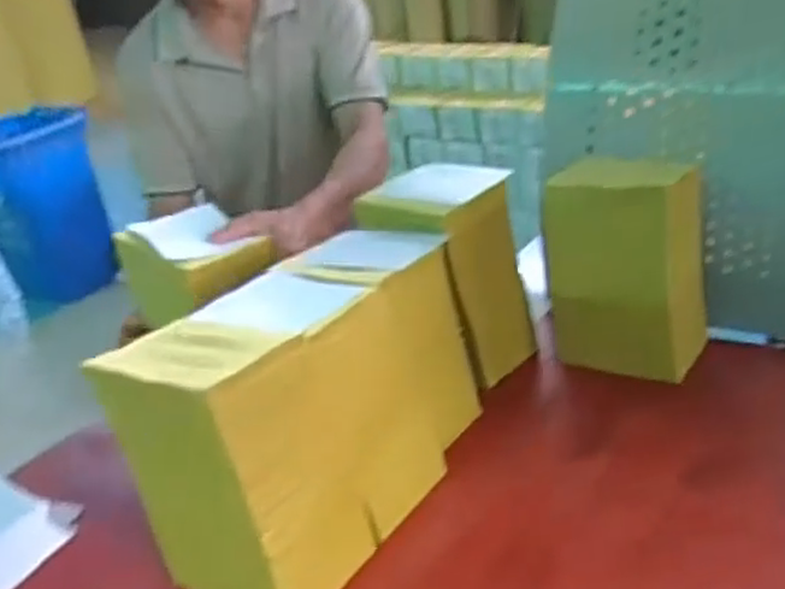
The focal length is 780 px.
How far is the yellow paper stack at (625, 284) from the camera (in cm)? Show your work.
Edges: (627, 159), (627, 376)
Physical span ≈ 26.5 cm
Span in the image = 376 - 159 = 217 px
Depth = focal length * physical span / span in the image = 780 * 26.5 / 217 = 95.3 cm
